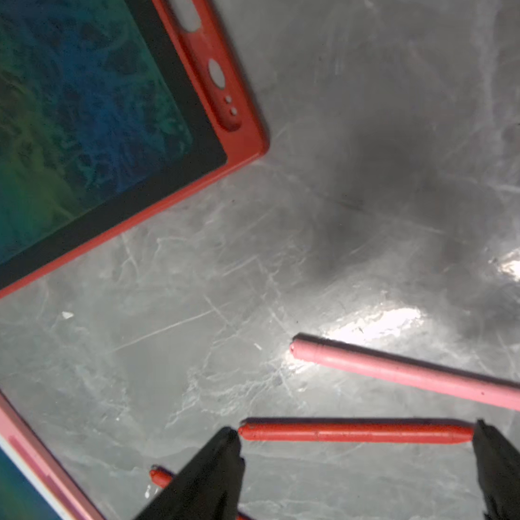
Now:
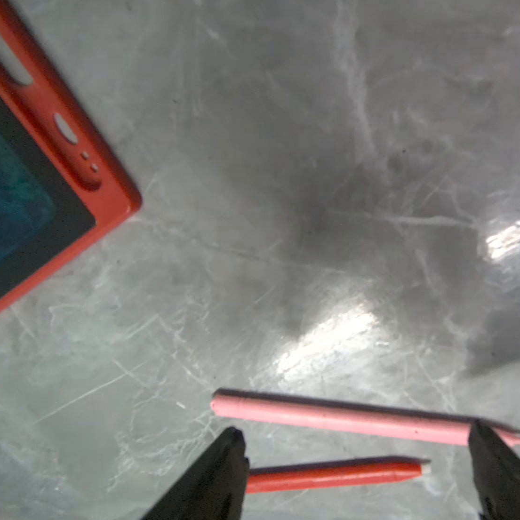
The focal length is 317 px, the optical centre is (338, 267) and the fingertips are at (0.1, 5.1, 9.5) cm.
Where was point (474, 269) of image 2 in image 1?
out of view
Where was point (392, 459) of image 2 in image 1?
[449, 422]
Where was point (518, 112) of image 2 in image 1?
out of view
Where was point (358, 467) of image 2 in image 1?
[415, 426]
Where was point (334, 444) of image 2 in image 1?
[397, 400]
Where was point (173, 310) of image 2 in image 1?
[272, 253]
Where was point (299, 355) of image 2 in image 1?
[382, 308]
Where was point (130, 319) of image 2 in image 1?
[230, 257]
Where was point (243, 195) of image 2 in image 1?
[362, 150]
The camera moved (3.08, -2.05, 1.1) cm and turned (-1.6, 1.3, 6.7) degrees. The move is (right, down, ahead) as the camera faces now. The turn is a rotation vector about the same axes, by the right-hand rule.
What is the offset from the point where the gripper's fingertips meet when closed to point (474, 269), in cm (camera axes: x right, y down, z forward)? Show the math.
Match in image 1: out of view, so can't triangulate
Estimated depth ≈ 9.8 cm
Right of the camera = (x − centre x) × depth ÷ focal length = (474 − 338) × 9.8 ÷ 317 = 4.2 cm
Down from the camera = (y − centre y) × depth ÷ focal length = (269 − 267) × 9.8 ÷ 317 = 0.1 cm
From the fingertips = (right, down, depth) − fingertips = (4.2, 0.1, 9.8) − (0.1, 5.1, 9.5) = (4.1, -5.0, 0.3) cm
If I closed now, would that point be between the fingertips? no
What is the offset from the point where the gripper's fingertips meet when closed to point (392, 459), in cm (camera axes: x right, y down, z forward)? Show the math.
Match in image 1: (449, 422)
Lens distortion: small
With the camera's turn undone = (449, 422) rotated by (1.6, -1.3, -6.7) degrees = (456, 397)
Shift in x = 456 − 392 = 64 px
Pixels from centre = 456 − 338 = 118 px
Depth = (focal length × move right − pixels from centre × move ahead) ÷ shift = (317 × 3.08 − 118 × 1.1) ÷ 64 = (976.36 − 129.8) ÷ 64 = 846.56 ÷ 64 = 13.2 cm
Right of the camera ≈ 2.3 cm
Down from the camera ≈ 7.5 cm
From the fingertips = (right, down, depth) − fingertips = (2.3, 7.5, 13.2) − (0.1, 5.1, 9.5) = (2.2, 2.4, 3.7) cm
If I closed now, would that point be between the fingertips? no
